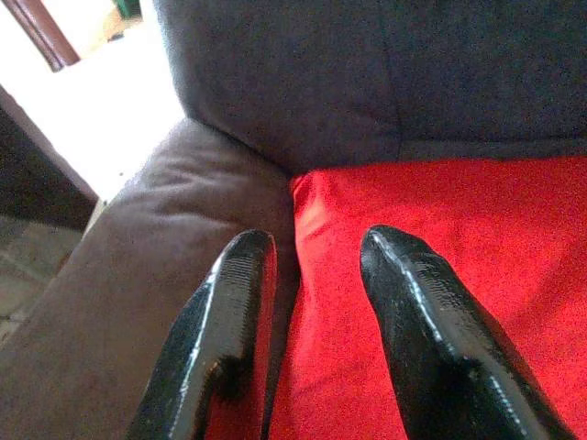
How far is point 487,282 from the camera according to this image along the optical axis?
0.894 feet

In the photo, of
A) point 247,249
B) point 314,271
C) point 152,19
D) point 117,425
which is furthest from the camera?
point 152,19

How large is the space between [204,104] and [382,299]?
40.5 cm

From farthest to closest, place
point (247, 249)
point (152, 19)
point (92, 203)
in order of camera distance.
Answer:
point (92, 203), point (152, 19), point (247, 249)

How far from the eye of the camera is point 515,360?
5.5cm

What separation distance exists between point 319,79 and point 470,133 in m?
0.16

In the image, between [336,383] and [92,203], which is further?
[92,203]

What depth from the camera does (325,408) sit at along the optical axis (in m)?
0.25

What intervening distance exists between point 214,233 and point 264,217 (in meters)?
0.06

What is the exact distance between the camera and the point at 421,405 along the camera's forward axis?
0.07 meters

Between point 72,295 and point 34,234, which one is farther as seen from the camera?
point 34,234

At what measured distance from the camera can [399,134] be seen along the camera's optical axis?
379 millimetres

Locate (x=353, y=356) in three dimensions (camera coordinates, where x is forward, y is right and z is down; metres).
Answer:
(0.265, 0.041, 0.099)

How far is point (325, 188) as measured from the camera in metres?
0.39

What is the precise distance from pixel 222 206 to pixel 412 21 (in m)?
0.25

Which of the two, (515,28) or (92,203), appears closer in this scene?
(515,28)

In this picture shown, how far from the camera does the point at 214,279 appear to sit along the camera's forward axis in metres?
0.07

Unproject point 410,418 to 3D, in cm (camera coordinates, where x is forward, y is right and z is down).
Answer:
(7.0, 2.2, 3.8)

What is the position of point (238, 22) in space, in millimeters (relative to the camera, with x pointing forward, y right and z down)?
(369, -58, -197)

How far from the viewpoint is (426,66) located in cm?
34.1

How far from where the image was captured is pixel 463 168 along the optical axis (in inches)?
14.39

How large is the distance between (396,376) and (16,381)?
30.4 centimetres

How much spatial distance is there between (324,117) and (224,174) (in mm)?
123
